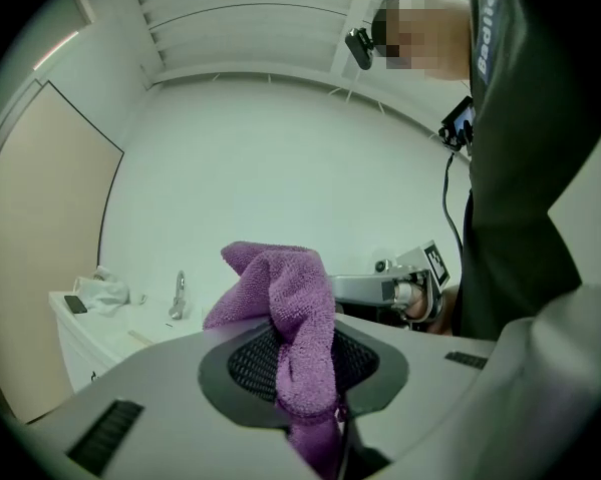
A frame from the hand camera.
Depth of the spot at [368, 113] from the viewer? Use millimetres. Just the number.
1096

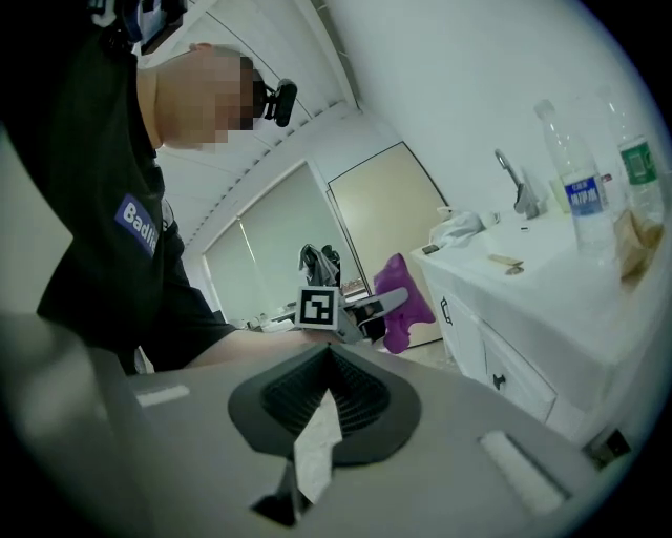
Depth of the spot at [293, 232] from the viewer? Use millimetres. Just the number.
2426

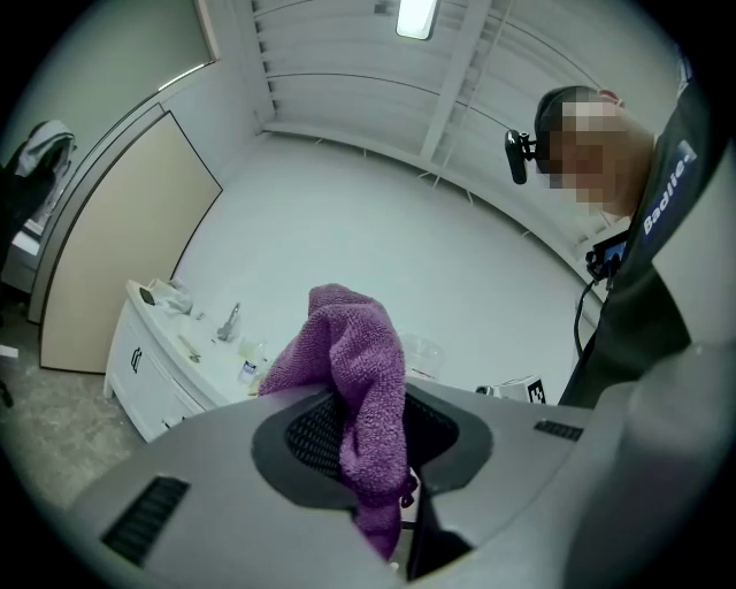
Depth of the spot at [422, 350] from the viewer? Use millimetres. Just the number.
801

